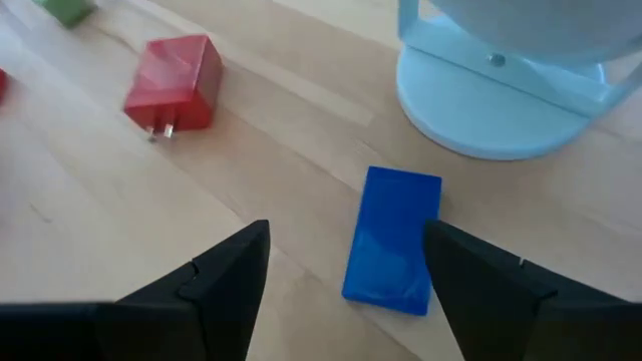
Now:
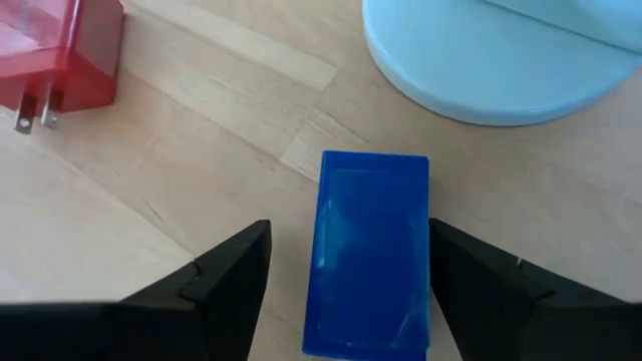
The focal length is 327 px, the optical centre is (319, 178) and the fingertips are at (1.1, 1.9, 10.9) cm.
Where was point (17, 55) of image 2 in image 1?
[162, 89]
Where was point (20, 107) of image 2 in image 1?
[153, 125]
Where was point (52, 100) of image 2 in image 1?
[174, 122]
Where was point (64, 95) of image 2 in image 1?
[180, 119]
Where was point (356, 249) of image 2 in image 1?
[384, 236]
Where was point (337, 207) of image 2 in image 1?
[373, 206]
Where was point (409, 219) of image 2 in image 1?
[423, 219]
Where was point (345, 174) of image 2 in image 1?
[380, 183]
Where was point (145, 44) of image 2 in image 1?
[235, 87]
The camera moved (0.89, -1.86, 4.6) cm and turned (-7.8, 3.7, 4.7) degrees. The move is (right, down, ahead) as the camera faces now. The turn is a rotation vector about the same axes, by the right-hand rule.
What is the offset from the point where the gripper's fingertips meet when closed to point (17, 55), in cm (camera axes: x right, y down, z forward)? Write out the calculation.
Same point in image 1: (162, 89)
Lens distortion: small
Without the rotation = (162, 89) rotated by (7.8, -3.7, -4.7) degrees = (118, 50)
Shift in x = 118 - 17 = 101 px
Pixels from centre = 118 - 319 = -201 px
Depth = (focal length × move right - pixels from centre × move ahead) / shift = (327 × 0.89 - (-201) × 4.6) / 101 = (291.03 - (-924.6)) / 101 = 1215.63 / 101 = 12.0 cm
Right of the camera = (x - centre x) × depth / focal length = (17 - 319) × 12.0 / 327 = -11.1 cm
Down from the camera = (y - centre y) × depth / focal length = (55 - 178) × 12.0 / 327 = -4.5 cm
From the fingertips = (right, down, depth) - fingertips = (-11.1, -4.5, 12.0) - (1.1, 1.9, 10.9) = (-12.2, -6.4, 1.1) cm
Is that point where the fingertips would close? no
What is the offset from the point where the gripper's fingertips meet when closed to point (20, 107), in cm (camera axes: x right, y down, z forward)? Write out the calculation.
Same point in image 1: (153, 125)
Lens distortion: small
Without the rotation = (153, 125) rotated by (7.8, -3.7, -4.7) degrees = (114, 91)
Shift in x = 114 - 20 = 94 px
Pixels from centre = 114 - 319 = -205 px
Depth = (focal length × move right - pixels from centre × move ahead) / shift = (327 × 0.89 - (-205) × 4.6) / 94 = (291.03 - (-943)) / 94 = 1234.03 / 94 = 13.1 cm
Right of the camera = (x - centre x) × depth / focal length = (20 - 319) × 13.1 / 327 = -12.0 cm
Down from the camera = (y - centre y) × depth / focal length = (107 - 178) × 13.1 / 327 = -2.8 cm
From the fingertips = (right, down, depth) - fingertips = (-12.0, -2.8, 13.1) - (1.1, 1.9, 10.9) = (-13.1, -4.7, 2.2) cm
Is that point where the fingertips would close? no
